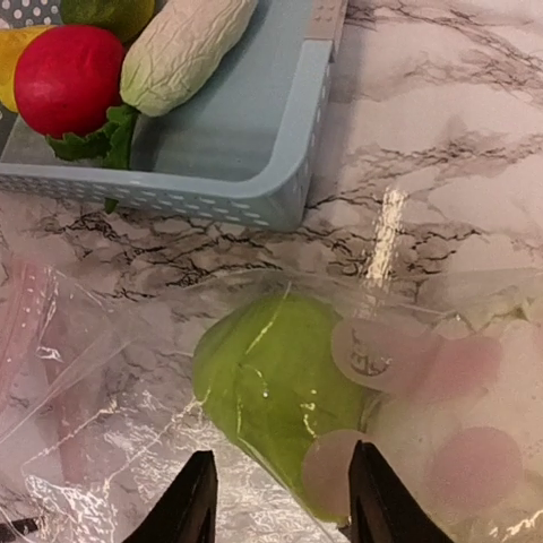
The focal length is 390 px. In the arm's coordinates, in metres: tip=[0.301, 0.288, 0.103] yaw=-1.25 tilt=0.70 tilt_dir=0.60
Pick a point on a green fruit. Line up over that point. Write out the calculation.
Green fruit: at (268, 384)
Spot straight below the gripper: (295, 447)
Offset right in the picture ≈ -0.008 m
Offset up in the picture ≈ 0.020 m
Picture right, in the arm's axes = (cos(yaw), sin(yaw)) = (cos(-1.25), sin(-1.25)) = (0.315, -0.949)
Picture up, in the arm's axes = (-sin(yaw), cos(yaw)) = (0.949, 0.315)
Move = offset right × picture right + offset up × picture up = -0.008 × (0.315, -0.949) + 0.020 × (0.949, 0.315) = (0.016, 0.014) m
Goal = tip + move = (0.301, 0.288) + (0.016, 0.014) = (0.317, 0.302) m
Length of the move = √(0.016² + 0.014²) = 0.021 m
Lined up before the move (within 0.02 m)? 0.021 ≥ 0.02, so no
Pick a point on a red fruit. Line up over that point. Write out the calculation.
Red fruit: at (70, 67)
Spot straight below the gripper: (295, 447)
Offset right in the picture ≈ -0.124 m
Offset up in the picture ≈ 0.180 m
Picture right, in the arm's axes = (cos(yaw), sin(yaw)) = (cos(-1.25), sin(-1.25)) = (0.315, -0.949)
Picture up, in the arm's axes = (-sin(yaw), cos(yaw)) = (0.949, 0.315)
Move = offset right × picture right + offset up × picture up = -0.124 × (0.315, -0.949) + 0.180 × (0.949, 0.315) = (0.132, 0.174) m
Goal = tip + move = (0.301, 0.288) + (0.132, 0.174) = (0.433, 0.462) m
Length of the move = √(0.132² + 0.174²) = 0.218 m
Lined up before the move (within 0.02 m)? 0.218 ≥ 0.02, so no
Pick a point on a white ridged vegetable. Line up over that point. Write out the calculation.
White ridged vegetable: at (181, 48)
Spot straight below the gripper: (295, 447)
Offset right in the picture ≈ -0.062 m
Offset up in the picture ≈ 0.187 m
Picture right, in the arm's axes = (cos(yaw), sin(yaw)) = (cos(-1.25), sin(-1.25)) = (0.315, -0.949)
Picture up, in the arm's axes = (-sin(yaw), cos(yaw)) = (0.949, 0.315)
Move = offset right × picture right + offset up × picture up = -0.062 × (0.315, -0.949) + 0.187 × (0.949, 0.315) = (0.158, 0.118) m
Goal = tip + move = (0.301, 0.288) + (0.158, 0.118) = (0.459, 0.406) m
Length of the move = √(0.158² + 0.118²) = 0.197 m
Lined up before the move (within 0.02 m)? 0.197 ≥ 0.02, so no
